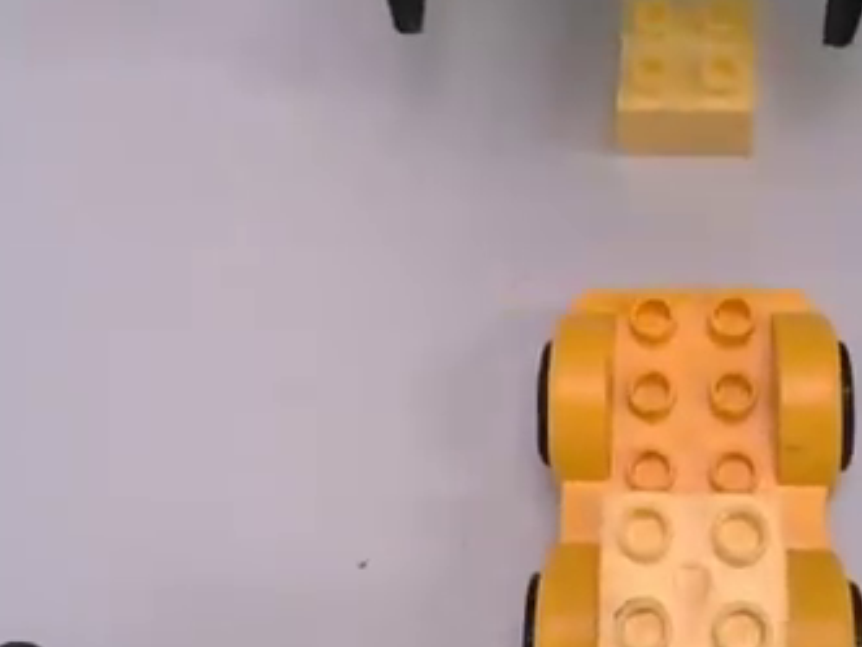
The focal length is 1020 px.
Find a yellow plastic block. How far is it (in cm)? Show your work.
Location: (689, 37)
Endpoints: (621, 68), (754, 68)
Apparent size = 754 − 621 = 133 px
True size ≈ 3.0 cm
Depth = focal length × true size / apparent size = 1020 × 3.0 / 133 = 23.0 cm
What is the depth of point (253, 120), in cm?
26.8
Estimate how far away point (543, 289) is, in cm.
23.7
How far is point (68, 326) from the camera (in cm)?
25.1
